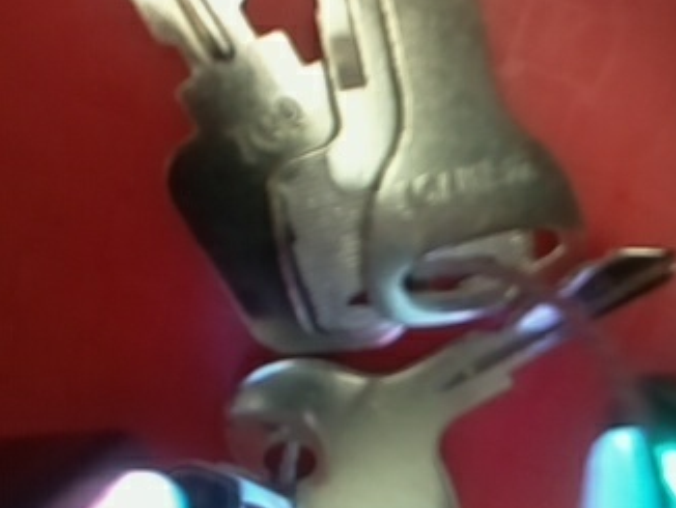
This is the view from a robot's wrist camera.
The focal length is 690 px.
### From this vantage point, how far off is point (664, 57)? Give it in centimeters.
Depth: 6.3 cm.

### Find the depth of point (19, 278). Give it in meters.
The camera is 0.069 m from point (19, 278).

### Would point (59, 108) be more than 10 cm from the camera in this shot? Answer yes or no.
No.

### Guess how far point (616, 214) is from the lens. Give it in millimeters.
Approximately 68 mm.

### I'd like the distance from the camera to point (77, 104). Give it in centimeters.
It's 6.4 cm away.

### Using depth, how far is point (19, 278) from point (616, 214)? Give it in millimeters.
approx 60 mm

